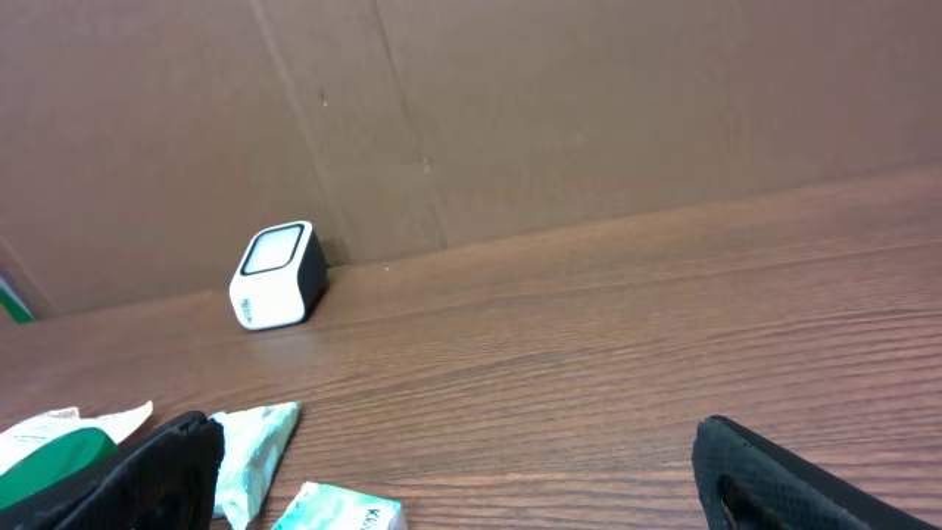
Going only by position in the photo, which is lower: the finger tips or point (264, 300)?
In the photo, the finger tips appear lower than point (264, 300).

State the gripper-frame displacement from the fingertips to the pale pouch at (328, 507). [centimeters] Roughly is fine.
To touch the pale pouch at (328, 507), the robot must shift its gripper 8 cm left, 18 cm down and 12 cm forward.

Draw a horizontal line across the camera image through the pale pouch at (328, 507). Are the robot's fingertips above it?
Yes.

